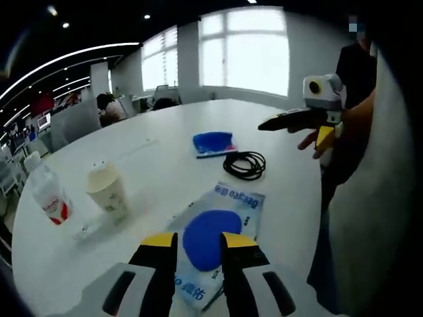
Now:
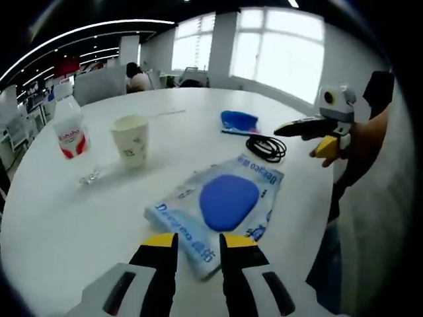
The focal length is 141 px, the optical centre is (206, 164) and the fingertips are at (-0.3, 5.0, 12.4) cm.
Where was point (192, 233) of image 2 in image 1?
[181, 277]
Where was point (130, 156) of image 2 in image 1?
[111, 210]
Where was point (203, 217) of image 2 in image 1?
[189, 260]
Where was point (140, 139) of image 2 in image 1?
[116, 194]
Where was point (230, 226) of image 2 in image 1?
[215, 264]
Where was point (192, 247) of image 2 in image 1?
[183, 290]
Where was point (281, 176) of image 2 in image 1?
[263, 198]
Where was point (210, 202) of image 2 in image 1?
[194, 244]
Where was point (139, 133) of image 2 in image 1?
[113, 189]
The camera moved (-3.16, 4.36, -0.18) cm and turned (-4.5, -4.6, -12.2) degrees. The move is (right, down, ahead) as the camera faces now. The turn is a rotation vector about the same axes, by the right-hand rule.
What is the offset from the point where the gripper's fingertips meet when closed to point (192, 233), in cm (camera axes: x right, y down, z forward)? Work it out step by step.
Same point in image 1: (181, 277)
Lens distortion: too large to triangulate
Estimated depth: about 14.9 cm
Right of the camera: about -1.7 cm
Down from the camera: about 8.0 cm
Offset = (right, down, depth) - fingertips = (-1.7, 8.0, 14.9) - (-0.3, 5.0, 12.4) = (-1.4, 3.0, 2.5) cm
Between the fingers? no
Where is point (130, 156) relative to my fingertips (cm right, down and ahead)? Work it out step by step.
Same point in image 1: (111, 210)
Lens distortion: too large to triangulate
Estimated depth: about 21.6 cm
Right of the camera: about -13.0 cm
Down from the camera: about -1.5 cm
Offset = (right, down, depth) - fingertips = (-13.0, -1.5, 21.6) - (-0.3, 5.0, 12.4) = (-12.7, -6.5, 9.2) cm
Between the fingers? no
